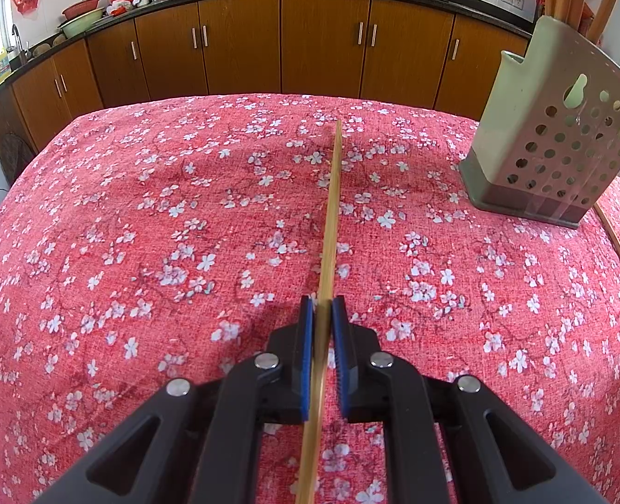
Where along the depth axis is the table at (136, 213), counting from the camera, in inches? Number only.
6
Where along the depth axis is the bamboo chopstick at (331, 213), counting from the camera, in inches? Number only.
6
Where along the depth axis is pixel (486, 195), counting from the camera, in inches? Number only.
6
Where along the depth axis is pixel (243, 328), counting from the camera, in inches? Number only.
5
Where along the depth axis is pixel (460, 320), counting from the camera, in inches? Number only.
5
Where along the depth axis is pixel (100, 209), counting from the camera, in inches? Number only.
6
